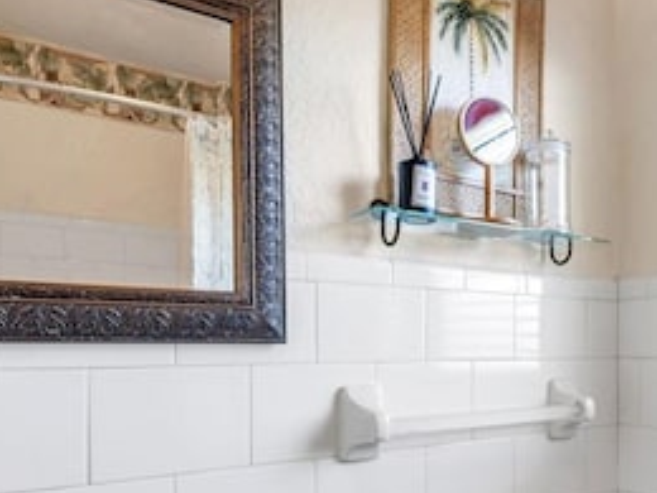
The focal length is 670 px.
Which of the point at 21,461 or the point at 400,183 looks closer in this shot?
the point at 21,461

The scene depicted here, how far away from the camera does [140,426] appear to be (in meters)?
1.00

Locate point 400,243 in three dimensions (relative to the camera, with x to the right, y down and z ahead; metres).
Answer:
(0.14, 0.00, 1.22)

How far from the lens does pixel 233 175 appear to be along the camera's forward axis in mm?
1098

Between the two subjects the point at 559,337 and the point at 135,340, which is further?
the point at 559,337

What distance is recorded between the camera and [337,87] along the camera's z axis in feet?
3.99

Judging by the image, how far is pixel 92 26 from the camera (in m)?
1.10

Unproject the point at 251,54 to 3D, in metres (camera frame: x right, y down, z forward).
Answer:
(-0.09, -0.28, 1.14)

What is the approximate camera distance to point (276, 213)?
110 cm

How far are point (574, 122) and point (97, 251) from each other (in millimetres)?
989

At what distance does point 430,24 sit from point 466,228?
38 cm

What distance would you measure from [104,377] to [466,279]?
0.63 meters

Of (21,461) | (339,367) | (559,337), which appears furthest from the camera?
(559,337)

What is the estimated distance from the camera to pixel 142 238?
1.05 meters

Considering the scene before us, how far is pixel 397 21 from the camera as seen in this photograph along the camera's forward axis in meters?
1.27

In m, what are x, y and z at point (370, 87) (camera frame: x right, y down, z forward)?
(0.09, -0.27, 1.24)

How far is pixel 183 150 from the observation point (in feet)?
3.61

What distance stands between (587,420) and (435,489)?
349mm

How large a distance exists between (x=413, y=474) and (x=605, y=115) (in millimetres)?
930

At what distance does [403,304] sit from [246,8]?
1.69 feet

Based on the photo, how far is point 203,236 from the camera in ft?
3.53

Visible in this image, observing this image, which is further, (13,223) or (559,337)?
(559,337)

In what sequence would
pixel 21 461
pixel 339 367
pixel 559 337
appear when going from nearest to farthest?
pixel 21 461 < pixel 339 367 < pixel 559 337
